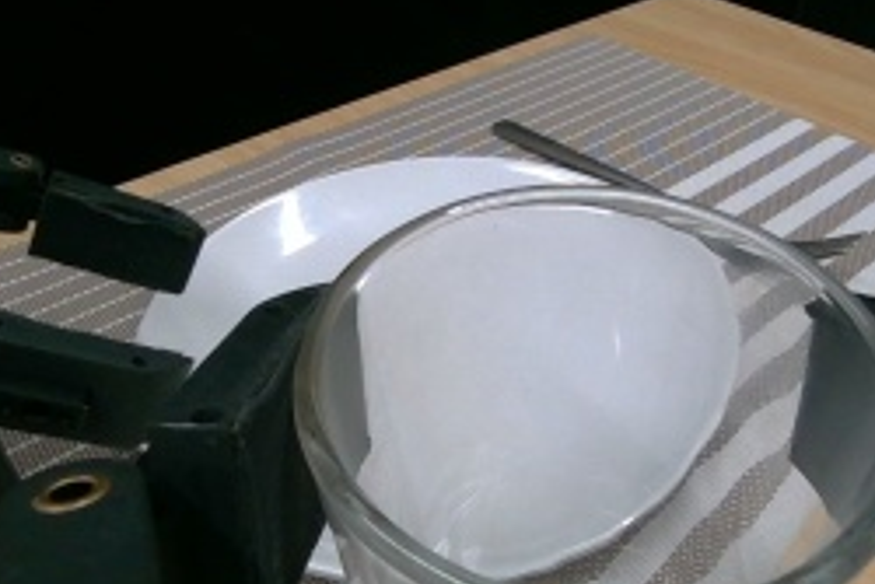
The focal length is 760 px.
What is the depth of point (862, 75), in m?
0.44
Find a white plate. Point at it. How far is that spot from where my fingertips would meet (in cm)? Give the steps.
Where the fingertips would meet: pixel (575, 359), depth ≈ 11.2 cm
White plate: pixel (285, 250), depth ≈ 30.0 cm
Forward = object depth - fingertip depth = 30.0 - 11.2 = 18.8 cm
Right of the fingertips ≈ -10.0 cm
Down from the fingertips ≈ -3.2 cm
Straight-line distance = sqrt(forward^2 + right^2 + down^2) = sqrt(18.8^2 + (-10.0)^2 + (-3.2)^2) = 21.5 cm
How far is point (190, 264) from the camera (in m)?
0.21
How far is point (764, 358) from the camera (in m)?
0.10
